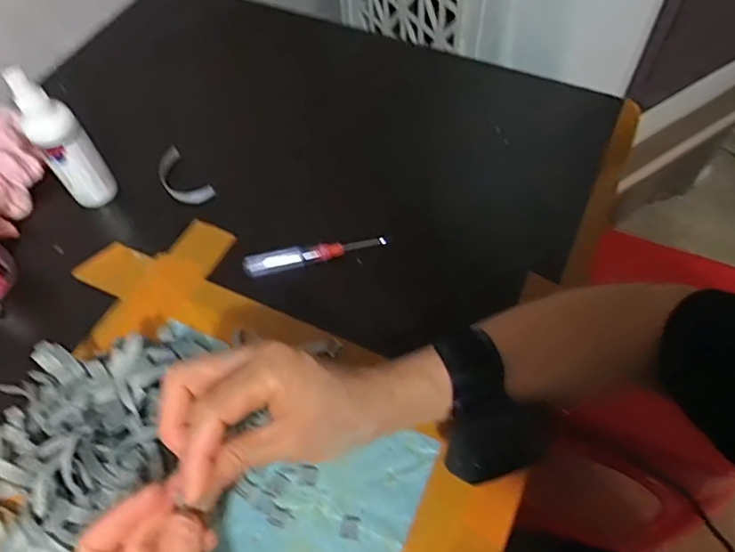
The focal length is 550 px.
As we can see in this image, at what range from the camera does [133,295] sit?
0.45 metres

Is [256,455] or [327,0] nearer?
[256,455]

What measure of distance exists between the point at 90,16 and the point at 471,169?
1.559ft

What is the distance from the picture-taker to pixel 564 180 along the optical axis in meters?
0.49

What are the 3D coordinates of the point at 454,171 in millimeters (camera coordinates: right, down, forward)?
(96, -116, 609)

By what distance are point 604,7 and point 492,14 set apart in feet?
0.53

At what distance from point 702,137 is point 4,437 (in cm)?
130.5

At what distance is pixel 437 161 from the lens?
621 mm

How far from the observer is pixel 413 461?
14.57 inches

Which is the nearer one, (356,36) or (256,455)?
(256,455)

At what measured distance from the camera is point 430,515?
34.5cm

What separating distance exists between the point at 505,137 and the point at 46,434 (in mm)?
451

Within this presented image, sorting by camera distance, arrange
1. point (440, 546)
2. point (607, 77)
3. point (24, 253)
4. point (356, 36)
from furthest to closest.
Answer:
1. point (607, 77)
2. point (356, 36)
3. point (24, 253)
4. point (440, 546)

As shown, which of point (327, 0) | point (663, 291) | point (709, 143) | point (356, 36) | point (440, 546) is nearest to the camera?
point (440, 546)

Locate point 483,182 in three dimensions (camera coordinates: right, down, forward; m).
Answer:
(0.124, -0.100, 0.584)

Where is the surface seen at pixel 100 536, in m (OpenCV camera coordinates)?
(-0.132, 0.128, 0.270)

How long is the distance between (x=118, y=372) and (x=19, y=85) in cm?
22.5

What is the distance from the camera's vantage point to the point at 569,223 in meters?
0.53

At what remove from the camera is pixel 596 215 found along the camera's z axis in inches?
30.81

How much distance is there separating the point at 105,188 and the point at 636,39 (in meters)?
0.58

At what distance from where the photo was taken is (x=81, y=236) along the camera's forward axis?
20.41 inches

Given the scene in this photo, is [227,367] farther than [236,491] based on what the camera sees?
No

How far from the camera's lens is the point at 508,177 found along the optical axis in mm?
546
